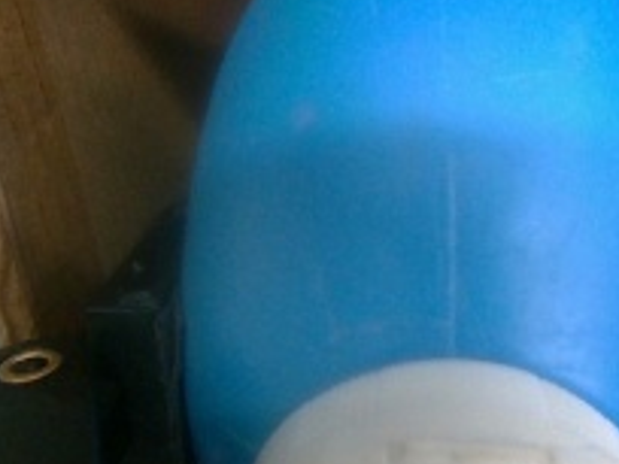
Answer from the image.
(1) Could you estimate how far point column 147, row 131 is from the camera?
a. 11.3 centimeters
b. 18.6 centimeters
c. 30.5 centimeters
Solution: a
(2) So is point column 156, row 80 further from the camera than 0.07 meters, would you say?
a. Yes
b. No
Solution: a
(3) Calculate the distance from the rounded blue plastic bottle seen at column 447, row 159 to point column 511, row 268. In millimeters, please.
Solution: 13 millimeters
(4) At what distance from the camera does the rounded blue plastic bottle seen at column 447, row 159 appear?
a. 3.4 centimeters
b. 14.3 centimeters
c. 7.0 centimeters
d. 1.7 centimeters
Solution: c
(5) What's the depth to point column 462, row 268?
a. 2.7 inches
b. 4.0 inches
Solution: a
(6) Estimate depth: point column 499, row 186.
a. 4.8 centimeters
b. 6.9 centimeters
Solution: b
